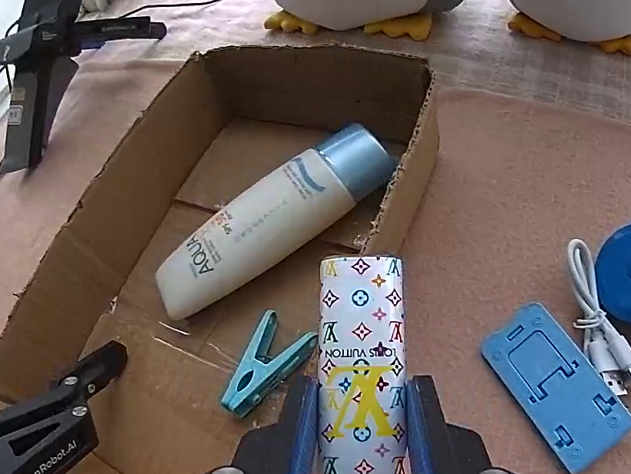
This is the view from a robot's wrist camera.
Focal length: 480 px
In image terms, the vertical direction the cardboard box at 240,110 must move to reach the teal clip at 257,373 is down.
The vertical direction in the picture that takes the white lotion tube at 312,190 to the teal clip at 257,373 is down.
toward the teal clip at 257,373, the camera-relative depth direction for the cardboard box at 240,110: closer
